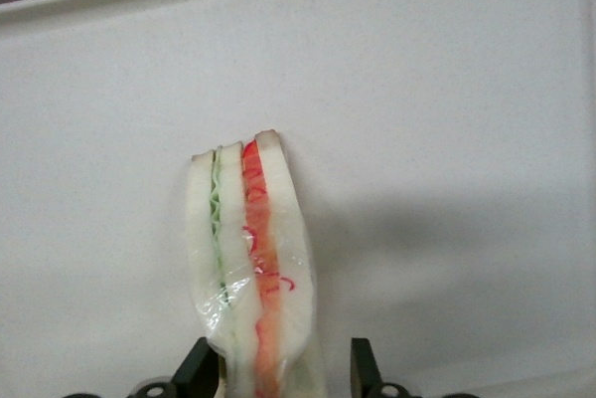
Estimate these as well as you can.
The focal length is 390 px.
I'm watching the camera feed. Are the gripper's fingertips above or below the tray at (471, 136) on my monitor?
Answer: below
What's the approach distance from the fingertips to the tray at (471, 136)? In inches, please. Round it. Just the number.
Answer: 2
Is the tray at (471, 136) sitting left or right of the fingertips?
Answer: right
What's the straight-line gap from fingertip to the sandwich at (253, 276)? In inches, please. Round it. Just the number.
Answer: 2
